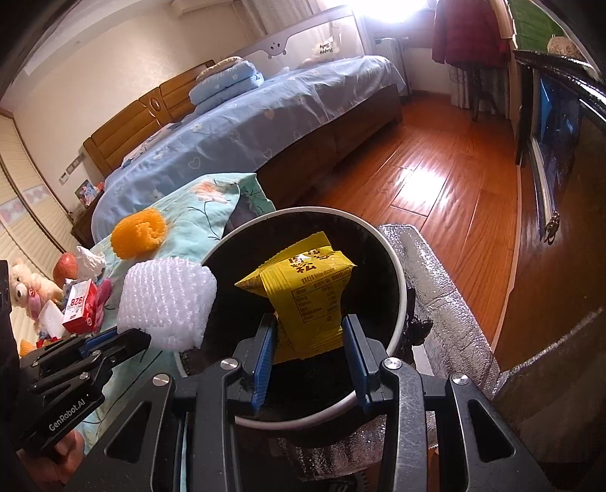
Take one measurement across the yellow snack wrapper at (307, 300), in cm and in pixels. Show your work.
Physical size ≈ 6.5 cm
Endpoints: (283, 250), (331, 349)
Apparent size = √((331 - 283)² + (349 - 250)²) = 110 px
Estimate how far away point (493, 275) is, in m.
0.544
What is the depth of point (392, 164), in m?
1.037
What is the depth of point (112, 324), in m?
0.196
